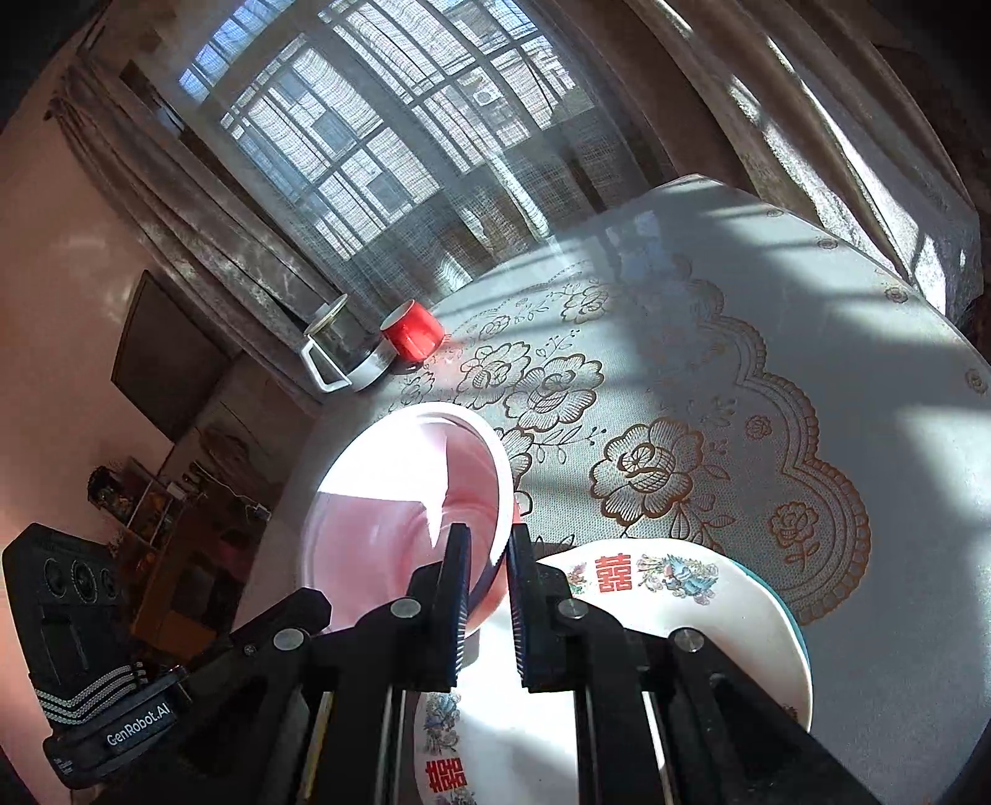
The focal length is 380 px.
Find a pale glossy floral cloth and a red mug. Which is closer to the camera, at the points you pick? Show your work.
Pale glossy floral cloth: at (703, 370), depth ≈ 28.0 cm
Red mug: at (410, 328), depth ≈ 60.0 cm
Compare the depths: 28.0 < 60.0
Closer: pale glossy floral cloth
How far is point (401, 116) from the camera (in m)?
0.807
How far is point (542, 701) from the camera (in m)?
0.176
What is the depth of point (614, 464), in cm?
28.0
